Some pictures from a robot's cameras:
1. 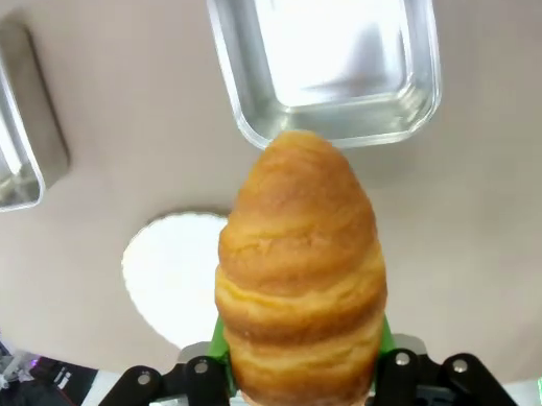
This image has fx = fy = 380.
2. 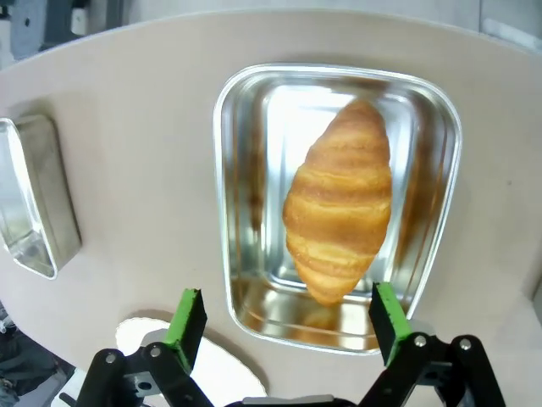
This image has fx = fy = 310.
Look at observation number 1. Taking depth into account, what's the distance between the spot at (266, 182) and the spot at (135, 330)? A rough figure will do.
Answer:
465 mm
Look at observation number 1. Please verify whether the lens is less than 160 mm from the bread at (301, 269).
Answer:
yes
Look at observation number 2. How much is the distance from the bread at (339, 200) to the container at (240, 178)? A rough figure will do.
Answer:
63 mm
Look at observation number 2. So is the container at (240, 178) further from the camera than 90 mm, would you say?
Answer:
yes
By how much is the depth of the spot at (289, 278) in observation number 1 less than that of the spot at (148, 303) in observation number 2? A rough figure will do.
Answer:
232 mm
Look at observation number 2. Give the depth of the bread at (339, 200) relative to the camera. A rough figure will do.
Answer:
167 mm
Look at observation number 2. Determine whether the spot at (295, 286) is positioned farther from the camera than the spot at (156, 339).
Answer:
yes
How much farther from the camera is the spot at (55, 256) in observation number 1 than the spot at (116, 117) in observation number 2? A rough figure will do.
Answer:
212 mm
